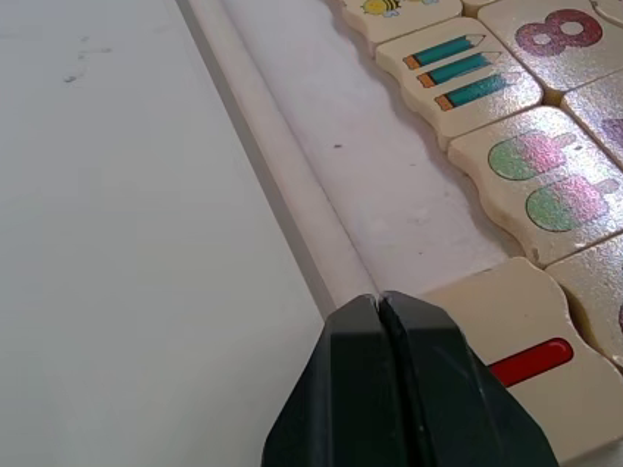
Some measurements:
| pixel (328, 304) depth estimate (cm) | 11.6 |
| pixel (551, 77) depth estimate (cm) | 13.7 |
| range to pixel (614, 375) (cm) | 9.8 |
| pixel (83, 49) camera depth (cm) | 17.3 |
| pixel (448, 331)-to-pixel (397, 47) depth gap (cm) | 6.6 |
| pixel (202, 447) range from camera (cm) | 10.5 |
